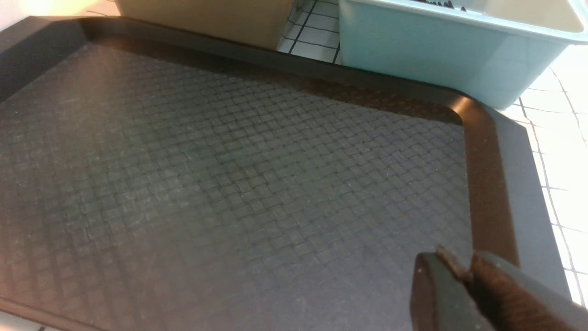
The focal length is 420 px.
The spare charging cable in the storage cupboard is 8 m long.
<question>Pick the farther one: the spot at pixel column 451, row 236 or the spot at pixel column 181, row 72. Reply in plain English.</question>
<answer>Probably the spot at pixel column 181, row 72.</answer>
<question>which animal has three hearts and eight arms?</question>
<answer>An octopus has three hearts and eight arms.</answer>
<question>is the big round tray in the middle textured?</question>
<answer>Textured yes, but it's not round, it has straight sides.</answer>
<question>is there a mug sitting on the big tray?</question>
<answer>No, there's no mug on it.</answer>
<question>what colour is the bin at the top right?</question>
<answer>It's light blue.</answer>
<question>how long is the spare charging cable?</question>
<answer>The spare charging cable is 8 m long.</answer>
